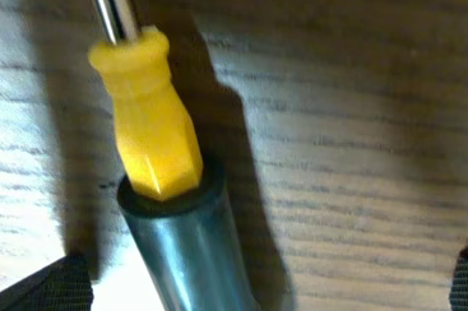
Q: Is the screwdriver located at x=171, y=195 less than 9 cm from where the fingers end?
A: Yes
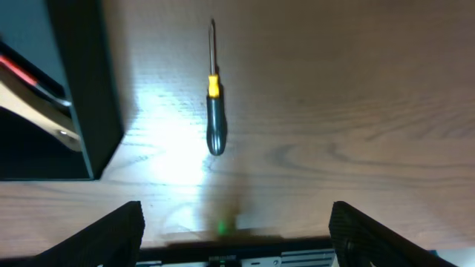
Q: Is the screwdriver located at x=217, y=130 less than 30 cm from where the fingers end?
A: Yes
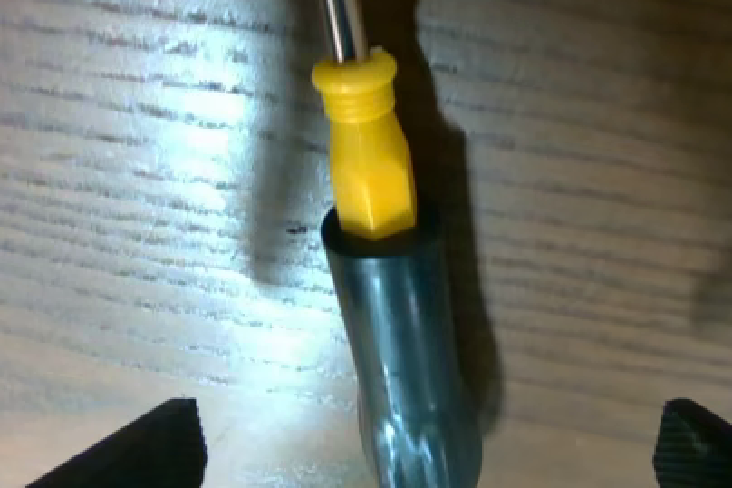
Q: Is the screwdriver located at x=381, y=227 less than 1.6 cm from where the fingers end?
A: No
